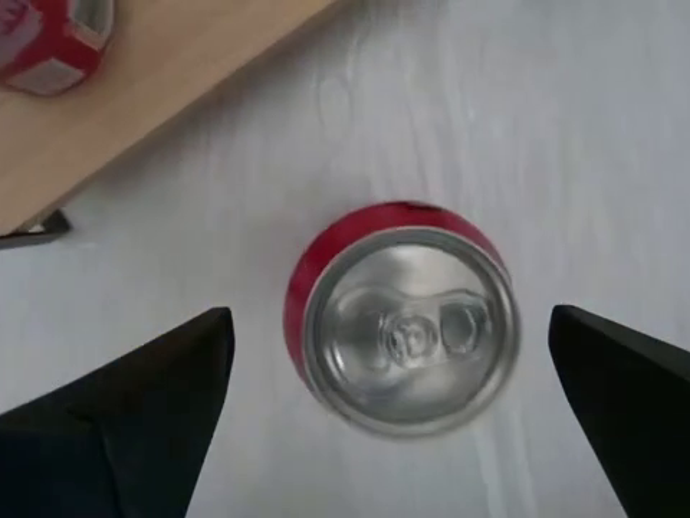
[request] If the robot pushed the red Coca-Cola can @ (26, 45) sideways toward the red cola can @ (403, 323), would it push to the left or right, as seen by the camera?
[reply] right
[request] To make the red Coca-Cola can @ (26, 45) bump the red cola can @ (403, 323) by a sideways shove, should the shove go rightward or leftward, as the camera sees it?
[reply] rightward
